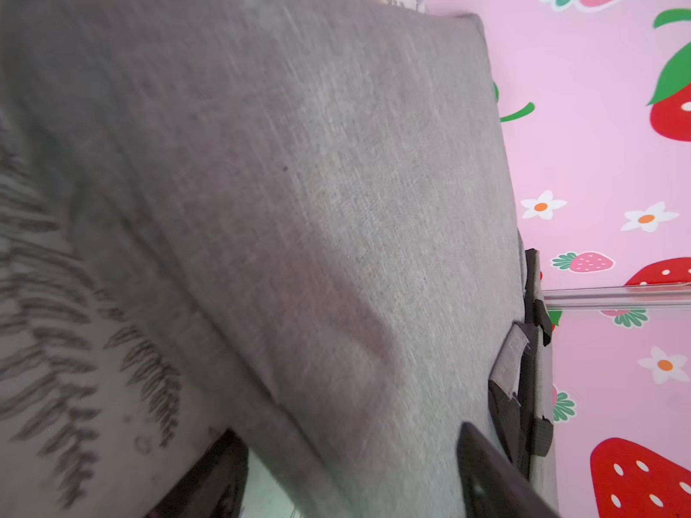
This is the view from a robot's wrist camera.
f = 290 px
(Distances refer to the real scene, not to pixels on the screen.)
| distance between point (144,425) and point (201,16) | 10cm |
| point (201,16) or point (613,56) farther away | point (613,56) |
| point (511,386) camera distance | 23cm |
